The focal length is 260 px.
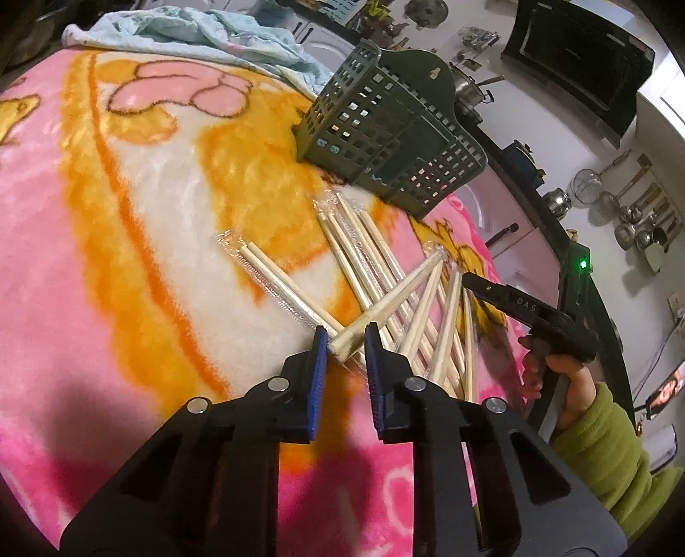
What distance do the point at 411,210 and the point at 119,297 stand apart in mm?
293

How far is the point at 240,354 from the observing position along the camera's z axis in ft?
0.329

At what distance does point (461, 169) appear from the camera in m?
0.250

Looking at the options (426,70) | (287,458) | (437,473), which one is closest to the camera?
(437,473)

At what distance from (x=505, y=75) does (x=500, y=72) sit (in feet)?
0.164

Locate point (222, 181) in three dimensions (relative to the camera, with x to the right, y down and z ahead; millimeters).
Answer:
(-74, -56, 144)

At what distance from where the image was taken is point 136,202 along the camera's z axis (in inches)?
3.88

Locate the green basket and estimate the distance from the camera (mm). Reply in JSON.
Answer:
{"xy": [385, 142], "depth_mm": 213}

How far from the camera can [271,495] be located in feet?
0.137

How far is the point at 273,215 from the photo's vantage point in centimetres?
15.8

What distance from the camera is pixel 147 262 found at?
9.1 cm

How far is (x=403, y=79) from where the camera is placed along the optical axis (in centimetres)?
21.8

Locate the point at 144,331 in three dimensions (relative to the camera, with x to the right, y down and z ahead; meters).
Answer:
(-0.075, 0.022, 0.078)

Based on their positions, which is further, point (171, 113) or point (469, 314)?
point (469, 314)

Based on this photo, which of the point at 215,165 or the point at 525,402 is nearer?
the point at 215,165

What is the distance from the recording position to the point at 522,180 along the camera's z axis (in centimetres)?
49.8

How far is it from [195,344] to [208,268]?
0.037m

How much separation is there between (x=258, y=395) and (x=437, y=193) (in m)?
0.283
